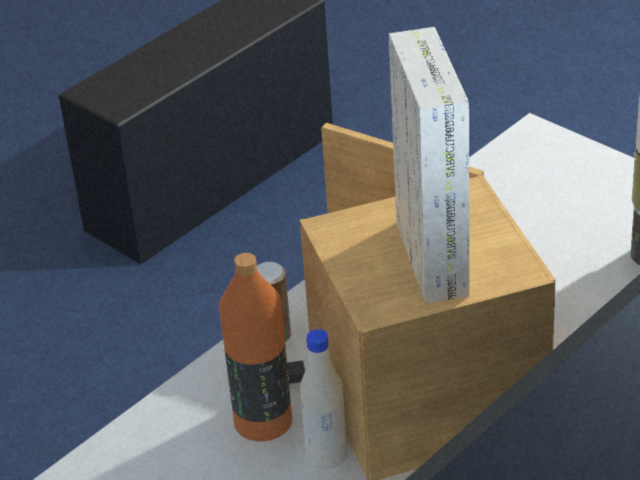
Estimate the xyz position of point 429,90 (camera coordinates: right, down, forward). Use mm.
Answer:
(137, -187, 2116)

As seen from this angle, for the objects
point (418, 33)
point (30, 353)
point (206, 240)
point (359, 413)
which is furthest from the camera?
point (206, 240)

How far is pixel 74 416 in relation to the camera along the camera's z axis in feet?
11.614

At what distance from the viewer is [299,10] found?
4.004 metres

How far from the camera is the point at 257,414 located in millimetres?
2465

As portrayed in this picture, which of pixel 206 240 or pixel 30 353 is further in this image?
pixel 206 240

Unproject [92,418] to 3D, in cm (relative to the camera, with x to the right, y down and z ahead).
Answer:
(-47.5, 37.2, 353.2)

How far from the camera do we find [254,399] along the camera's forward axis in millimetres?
2446

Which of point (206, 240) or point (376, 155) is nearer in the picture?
point (376, 155)

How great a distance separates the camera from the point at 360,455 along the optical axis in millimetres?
2429

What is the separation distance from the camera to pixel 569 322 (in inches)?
104.90

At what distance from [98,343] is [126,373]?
0.123 metres

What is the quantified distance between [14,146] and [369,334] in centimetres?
227.3

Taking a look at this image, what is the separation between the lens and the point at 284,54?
4.007m

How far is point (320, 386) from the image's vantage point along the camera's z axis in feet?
7.725

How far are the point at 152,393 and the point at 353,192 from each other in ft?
1.458

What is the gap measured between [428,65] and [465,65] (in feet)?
7.756

